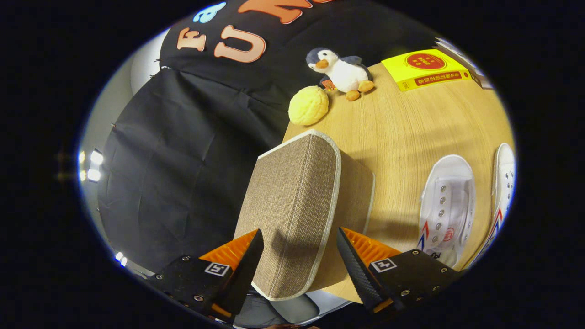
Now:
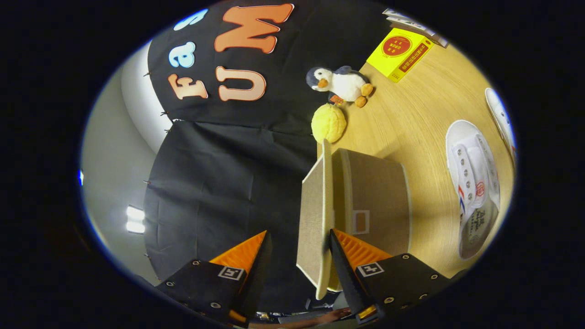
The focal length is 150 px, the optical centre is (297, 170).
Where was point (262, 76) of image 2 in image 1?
[265, 42]
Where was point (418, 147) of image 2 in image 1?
[395, 162]
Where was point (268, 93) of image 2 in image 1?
[262, 59]
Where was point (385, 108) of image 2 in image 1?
[377, 111]
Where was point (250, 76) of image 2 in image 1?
[253, 40]
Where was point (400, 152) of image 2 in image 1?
[374, 161]
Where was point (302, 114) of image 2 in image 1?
[286, 88]
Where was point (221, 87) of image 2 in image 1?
[220, 44]
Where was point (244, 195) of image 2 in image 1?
[197, 156]
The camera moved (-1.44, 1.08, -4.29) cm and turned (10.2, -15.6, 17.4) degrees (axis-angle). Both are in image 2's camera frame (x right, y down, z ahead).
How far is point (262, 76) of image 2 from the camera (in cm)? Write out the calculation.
In image 1: (265, 42)
Lens distortion: too large to triangulate
Depth ~ 61.8 cm
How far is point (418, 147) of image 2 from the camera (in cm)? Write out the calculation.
In image 1: (395, 162)
Lens distortion: too large to triangulate
Depth ~ 23.6 cm
